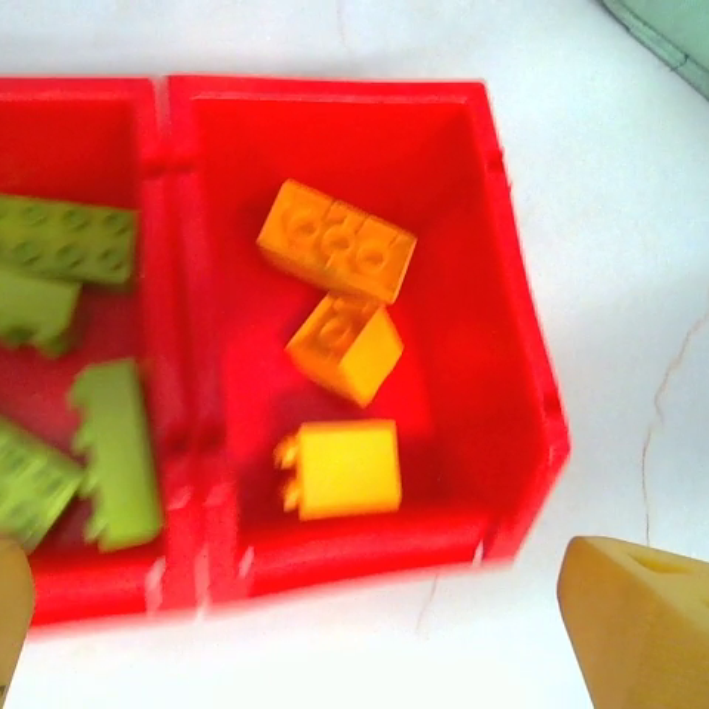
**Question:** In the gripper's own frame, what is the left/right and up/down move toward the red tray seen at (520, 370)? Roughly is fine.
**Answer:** right by 0.08 m, down by 0.02 m

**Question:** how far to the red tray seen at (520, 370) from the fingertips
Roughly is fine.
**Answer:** around 0.14 m

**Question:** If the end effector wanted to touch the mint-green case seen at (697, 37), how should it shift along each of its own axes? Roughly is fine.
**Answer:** right by 0.22 m, up by 0.09 m, forward by 0.29 m

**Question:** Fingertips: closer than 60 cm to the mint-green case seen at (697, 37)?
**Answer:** yes

